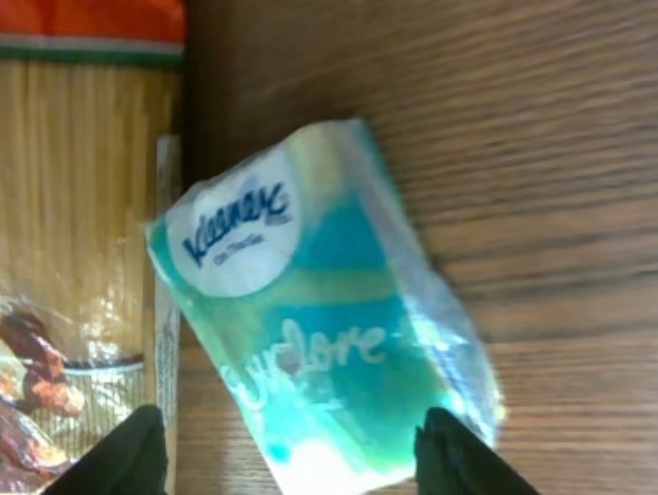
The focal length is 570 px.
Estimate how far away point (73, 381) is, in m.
0.144
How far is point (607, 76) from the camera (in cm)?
11.2
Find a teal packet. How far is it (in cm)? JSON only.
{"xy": [331, 323], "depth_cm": 11.4}
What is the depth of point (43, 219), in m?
0.135
